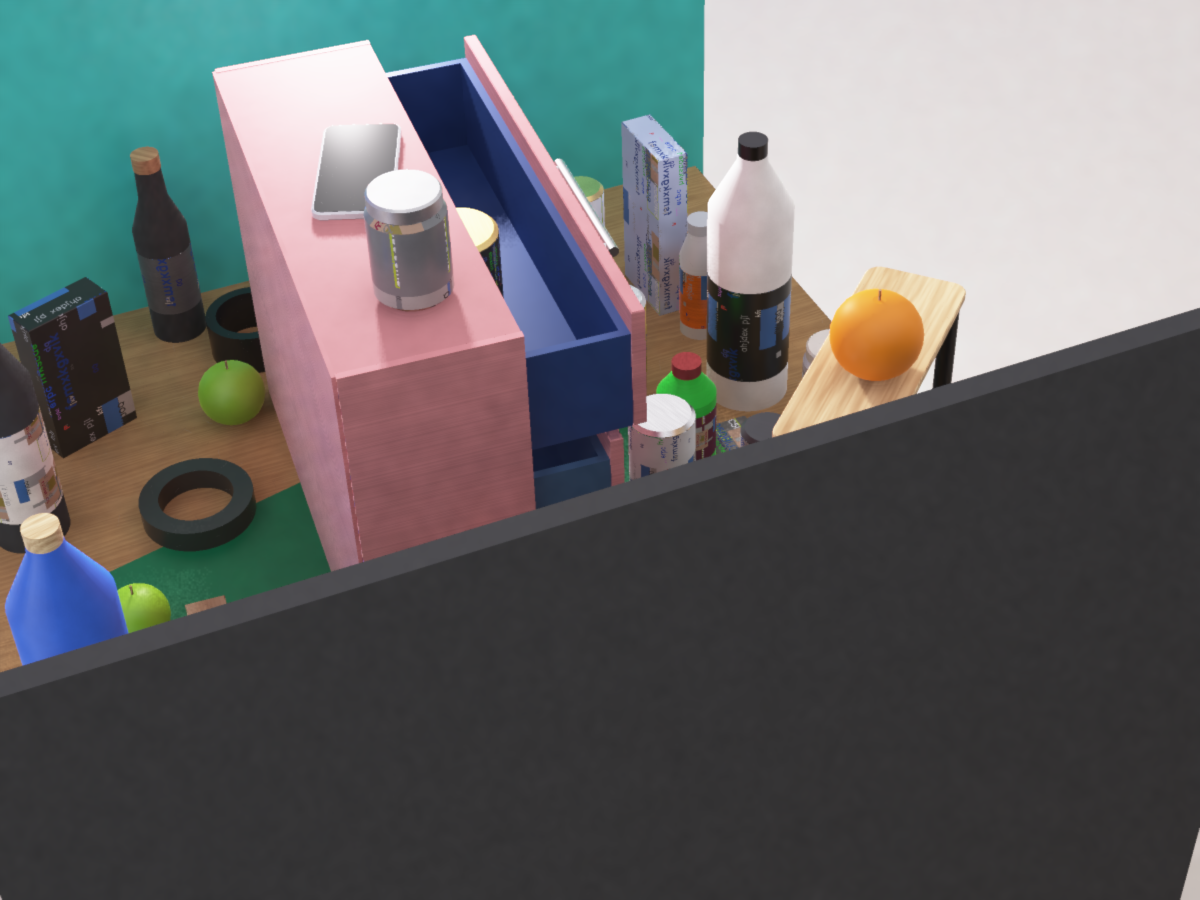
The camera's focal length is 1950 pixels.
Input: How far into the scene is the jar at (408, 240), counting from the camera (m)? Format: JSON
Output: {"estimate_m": 1.52}
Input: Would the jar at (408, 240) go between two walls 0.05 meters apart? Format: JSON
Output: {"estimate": false}
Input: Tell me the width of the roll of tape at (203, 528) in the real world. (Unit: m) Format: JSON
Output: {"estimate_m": 0.11}
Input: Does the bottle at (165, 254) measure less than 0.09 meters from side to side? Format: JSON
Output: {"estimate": true}
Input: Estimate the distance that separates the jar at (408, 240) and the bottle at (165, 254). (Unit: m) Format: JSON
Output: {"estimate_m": 0.69}
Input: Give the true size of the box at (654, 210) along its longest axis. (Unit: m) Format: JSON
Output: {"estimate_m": 0.22}
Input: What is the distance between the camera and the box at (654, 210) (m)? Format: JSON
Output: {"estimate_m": 2.14}
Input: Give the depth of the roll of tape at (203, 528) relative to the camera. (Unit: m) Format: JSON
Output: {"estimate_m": 1.94}
